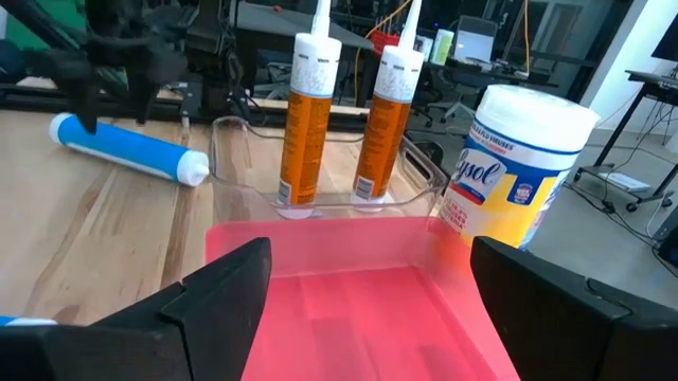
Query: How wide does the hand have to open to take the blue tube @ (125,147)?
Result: 0.044 meters.
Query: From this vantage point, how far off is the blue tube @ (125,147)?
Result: 0.444 meters.
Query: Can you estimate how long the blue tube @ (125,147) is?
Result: 0.226 meters.
